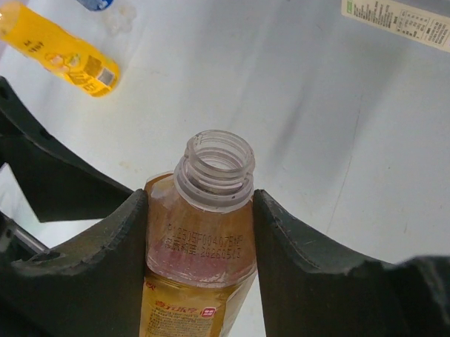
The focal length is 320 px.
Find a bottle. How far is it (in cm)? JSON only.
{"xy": [31, 33], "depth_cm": 35.8}
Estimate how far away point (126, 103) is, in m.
0.481
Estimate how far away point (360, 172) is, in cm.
33.9
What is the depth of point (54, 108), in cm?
53.9
